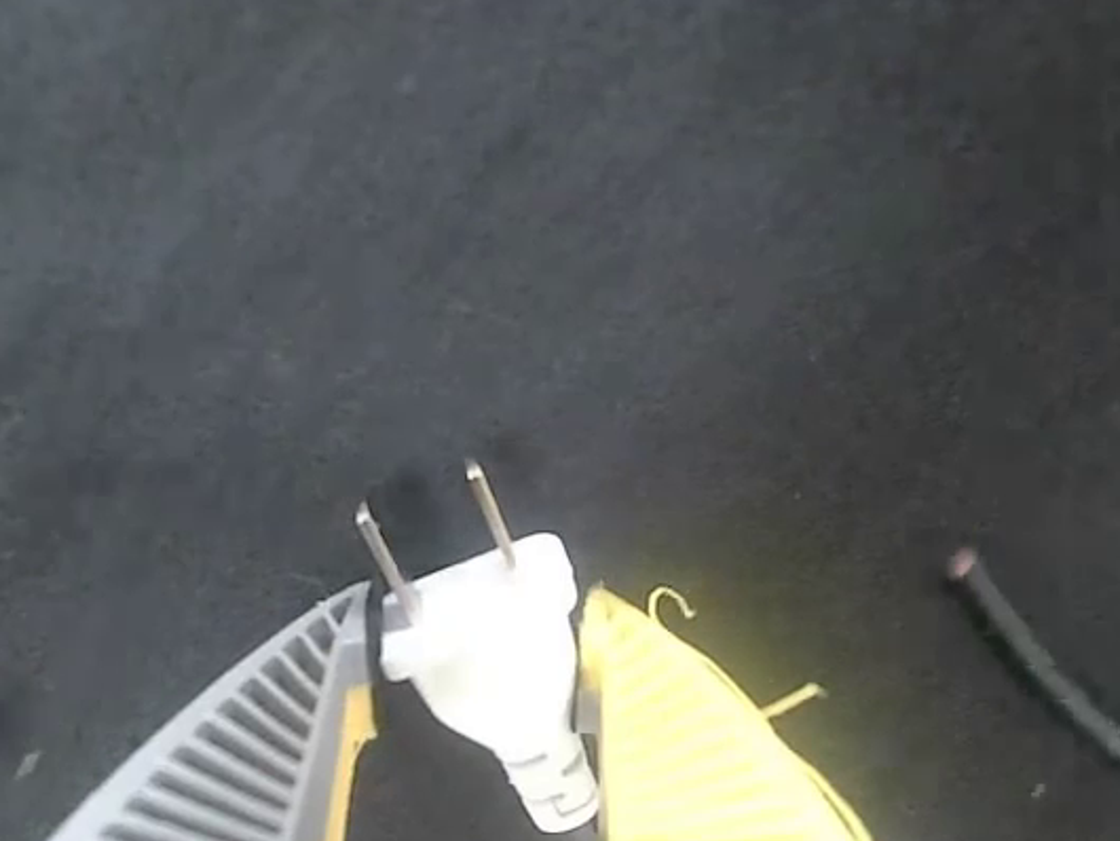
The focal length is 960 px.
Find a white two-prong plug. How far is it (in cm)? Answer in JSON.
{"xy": [478, 632], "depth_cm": 12.0}
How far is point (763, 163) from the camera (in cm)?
11.1
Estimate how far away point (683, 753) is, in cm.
9.8
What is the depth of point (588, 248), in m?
0.115
